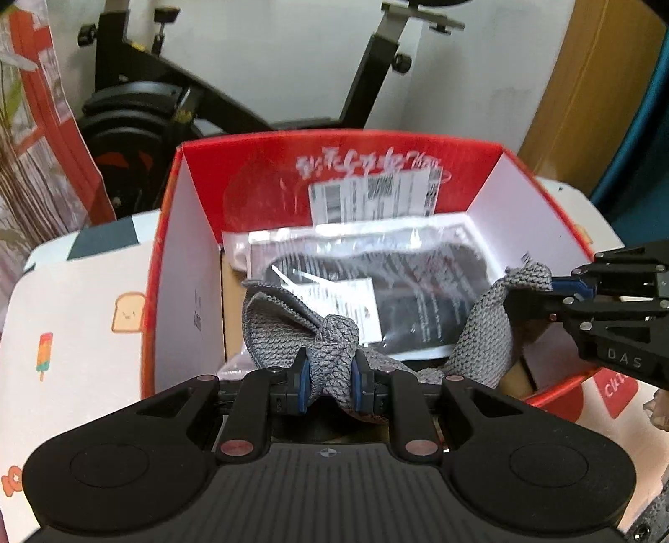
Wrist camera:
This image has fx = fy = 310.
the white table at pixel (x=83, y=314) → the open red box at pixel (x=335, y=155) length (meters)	0.29
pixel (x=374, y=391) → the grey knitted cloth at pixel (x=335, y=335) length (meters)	0.06
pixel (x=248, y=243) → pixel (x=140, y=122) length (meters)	0.51
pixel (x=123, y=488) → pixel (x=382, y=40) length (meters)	0.77
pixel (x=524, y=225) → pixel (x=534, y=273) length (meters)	0.11
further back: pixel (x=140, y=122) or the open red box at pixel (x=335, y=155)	pixel (x=140, y=122)
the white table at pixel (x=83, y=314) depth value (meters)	0.24
